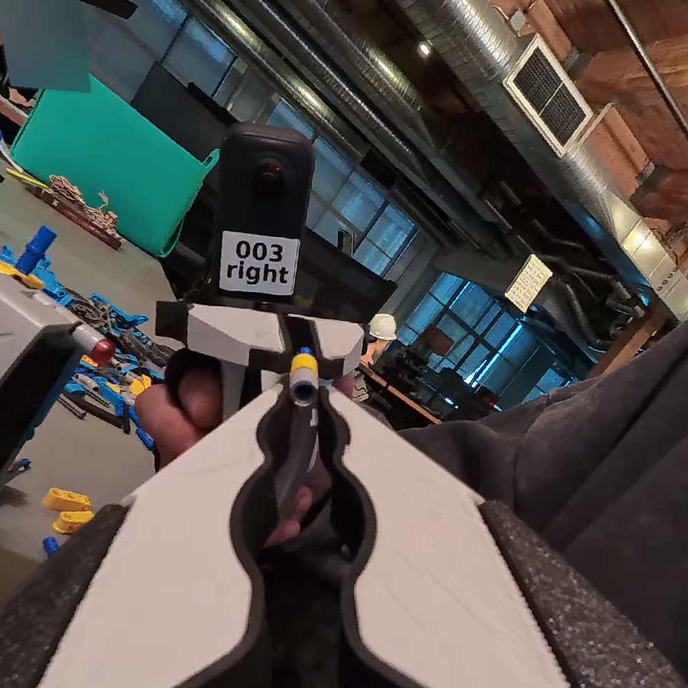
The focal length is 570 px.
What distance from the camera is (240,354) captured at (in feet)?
0.556

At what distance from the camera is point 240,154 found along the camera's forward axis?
28.0cm

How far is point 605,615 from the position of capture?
0.072 meters

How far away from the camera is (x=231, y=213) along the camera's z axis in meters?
0.290

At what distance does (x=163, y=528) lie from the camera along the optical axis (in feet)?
0.275

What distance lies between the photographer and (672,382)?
357mm

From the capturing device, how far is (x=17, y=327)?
14.6 centimetres

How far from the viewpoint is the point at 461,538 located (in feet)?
0.278
